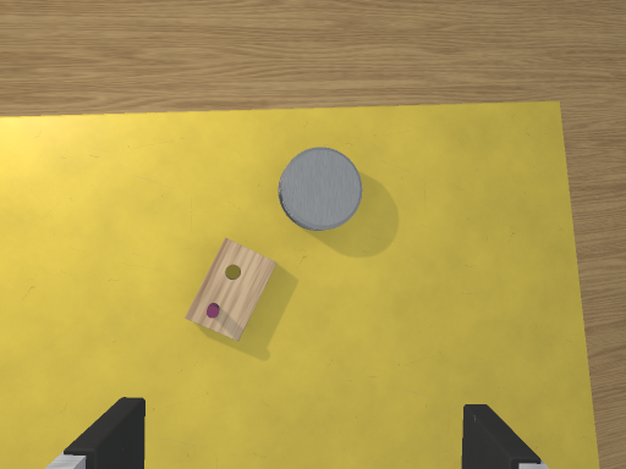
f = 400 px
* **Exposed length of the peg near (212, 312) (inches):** 1
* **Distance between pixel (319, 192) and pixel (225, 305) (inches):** 6
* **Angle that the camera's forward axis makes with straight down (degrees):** 12
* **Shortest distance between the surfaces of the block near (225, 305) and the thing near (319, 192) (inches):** 2
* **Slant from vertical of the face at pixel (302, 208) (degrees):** 89
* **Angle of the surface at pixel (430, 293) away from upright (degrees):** 90
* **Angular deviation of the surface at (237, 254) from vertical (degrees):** 90
